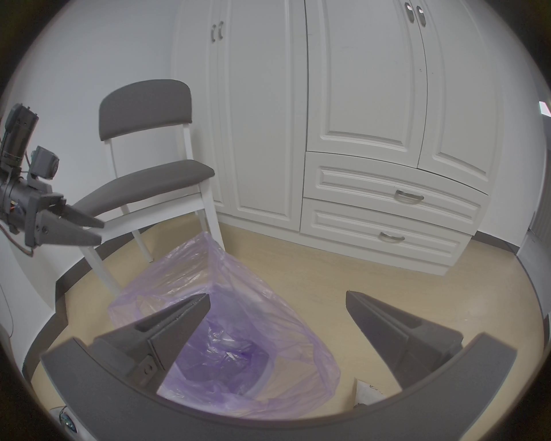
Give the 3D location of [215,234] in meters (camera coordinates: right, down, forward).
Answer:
(-0.160, 0.036, 0.383)

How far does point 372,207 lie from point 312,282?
1.209 feet

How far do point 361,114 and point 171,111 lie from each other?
2.245 ft

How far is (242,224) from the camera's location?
33.70 inches

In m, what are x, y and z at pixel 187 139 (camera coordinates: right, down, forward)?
(-0.366, -0.337, 0.515)

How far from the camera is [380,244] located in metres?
0.550

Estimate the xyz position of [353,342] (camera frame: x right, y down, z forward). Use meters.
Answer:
(0.235, 0.365, 0.336)

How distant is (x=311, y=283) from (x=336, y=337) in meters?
0.218

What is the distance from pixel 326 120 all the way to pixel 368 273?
2.053 ft

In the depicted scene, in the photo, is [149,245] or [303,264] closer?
[303,264]

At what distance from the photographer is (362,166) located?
17.60 inches

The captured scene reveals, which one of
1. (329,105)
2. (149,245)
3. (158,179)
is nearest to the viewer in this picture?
(158,179)

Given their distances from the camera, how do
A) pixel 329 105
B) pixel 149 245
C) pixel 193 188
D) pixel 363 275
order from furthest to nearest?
pixel 149 245 → pixel 363 275 → pixel 329 105 → pixel 193 188

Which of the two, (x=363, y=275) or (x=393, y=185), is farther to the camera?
(x=363, y=275)

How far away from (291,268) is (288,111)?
2.020ft

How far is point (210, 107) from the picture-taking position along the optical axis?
56.0 cm

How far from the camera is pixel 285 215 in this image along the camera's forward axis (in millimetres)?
687

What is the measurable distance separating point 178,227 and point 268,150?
0.774 m

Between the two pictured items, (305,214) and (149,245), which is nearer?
(305,214)

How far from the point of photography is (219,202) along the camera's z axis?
839mm

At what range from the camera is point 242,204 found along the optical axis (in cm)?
76.9

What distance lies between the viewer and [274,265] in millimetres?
633

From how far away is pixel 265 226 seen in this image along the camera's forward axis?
78.6 cm
